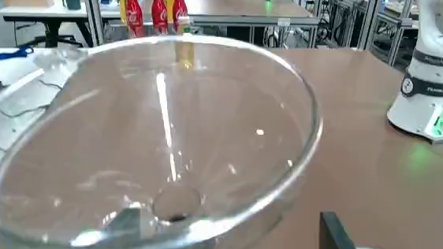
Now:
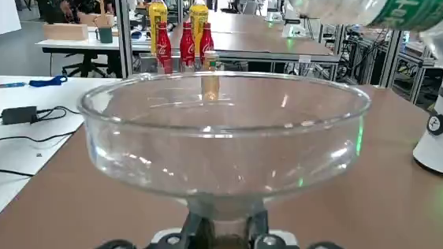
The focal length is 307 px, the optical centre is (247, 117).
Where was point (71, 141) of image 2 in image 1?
[44, 116]
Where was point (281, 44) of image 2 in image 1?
[260, 7]
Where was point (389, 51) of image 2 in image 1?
[368, 12]
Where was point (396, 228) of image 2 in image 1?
[368, 187]
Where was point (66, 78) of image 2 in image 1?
[32, 49]
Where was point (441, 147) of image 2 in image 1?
[414, 108]
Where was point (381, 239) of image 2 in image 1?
[354, 199]
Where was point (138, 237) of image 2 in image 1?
hidden
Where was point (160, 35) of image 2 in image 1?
[129, 0]
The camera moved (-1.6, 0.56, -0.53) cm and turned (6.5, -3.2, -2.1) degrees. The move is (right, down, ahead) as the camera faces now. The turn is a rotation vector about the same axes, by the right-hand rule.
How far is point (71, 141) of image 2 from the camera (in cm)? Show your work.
In image 1: (44, 116)
Lens distortion: small
With the camera's turn undone = (44, 116) rotated by (-6.5, 3.2, 2.1) degrees = (66, 143)
Disparity in x = 66 - 71 = -5 px, too small to triangulate
Depth by eye ≈ 81.8 cm
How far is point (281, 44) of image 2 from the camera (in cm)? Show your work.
In image 1: (260, 7)
Lens distortion: small
With the camera's turn undone = (260, 7) rotated by (-6.5, 3.2, 2.1) degrees = (280, 45)
Disparity in x = 280 - 281 = -1 px, too small to triangulate
Depth by eye ≈ 229.1 cm
